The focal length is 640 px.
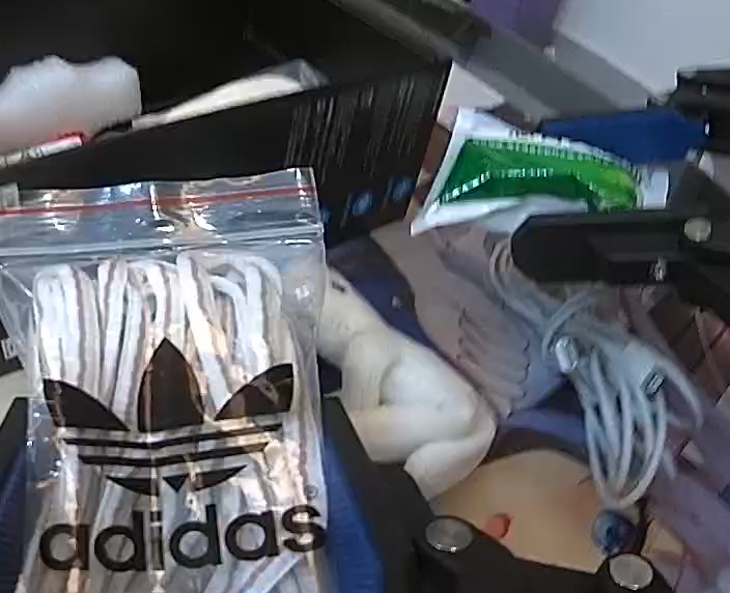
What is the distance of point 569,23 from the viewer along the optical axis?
155.1 cm

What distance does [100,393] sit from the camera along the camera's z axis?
0.335 feet

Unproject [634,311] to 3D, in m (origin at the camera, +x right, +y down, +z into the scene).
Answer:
(0.122, 0.008, 0.268)

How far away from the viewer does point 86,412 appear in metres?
0.099

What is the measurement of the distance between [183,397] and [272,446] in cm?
1.8

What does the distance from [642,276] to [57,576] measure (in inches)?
5.48

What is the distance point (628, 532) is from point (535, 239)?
10.7 centimetres

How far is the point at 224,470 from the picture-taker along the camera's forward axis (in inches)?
3.98

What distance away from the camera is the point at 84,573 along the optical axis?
8.4 cm

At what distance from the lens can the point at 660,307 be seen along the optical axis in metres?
0.275

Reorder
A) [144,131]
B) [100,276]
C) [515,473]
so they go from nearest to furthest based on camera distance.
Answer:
1. [100,276]
2. [144,131]
3. [515,473]

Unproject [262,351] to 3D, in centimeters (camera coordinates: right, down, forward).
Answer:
(-1.9, 1.0, 11.8)

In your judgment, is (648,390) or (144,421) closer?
(144,421)

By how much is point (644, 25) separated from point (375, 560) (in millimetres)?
1668

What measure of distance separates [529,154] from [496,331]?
0.072 m

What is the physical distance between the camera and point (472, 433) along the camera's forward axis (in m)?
0.168

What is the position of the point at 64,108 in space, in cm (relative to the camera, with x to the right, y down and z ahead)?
(-11.4, -7.3, 21.9)

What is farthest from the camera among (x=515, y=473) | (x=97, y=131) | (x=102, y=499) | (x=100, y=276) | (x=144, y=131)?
(x=97, y=131)

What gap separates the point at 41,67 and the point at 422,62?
0.149m

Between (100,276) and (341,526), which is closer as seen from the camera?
(341,526)

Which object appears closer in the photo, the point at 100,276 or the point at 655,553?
the point at 100,276

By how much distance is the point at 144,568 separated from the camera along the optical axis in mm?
87

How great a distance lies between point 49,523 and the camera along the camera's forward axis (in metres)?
0.087
